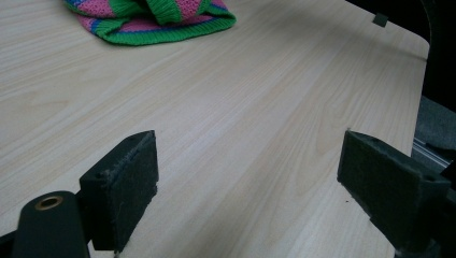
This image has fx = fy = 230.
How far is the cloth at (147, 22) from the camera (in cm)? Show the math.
Actual size ≈ 15.9 cm
Edge pixels: (80, 22), (234, 22)
Apparent size = 234 - 80 = 154 px
Depth = focal length · actual size / apparent size = 230 · 15.9 / 154 = 23.7 cm
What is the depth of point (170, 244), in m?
0.127
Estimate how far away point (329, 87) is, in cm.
24.3
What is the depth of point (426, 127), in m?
1.379
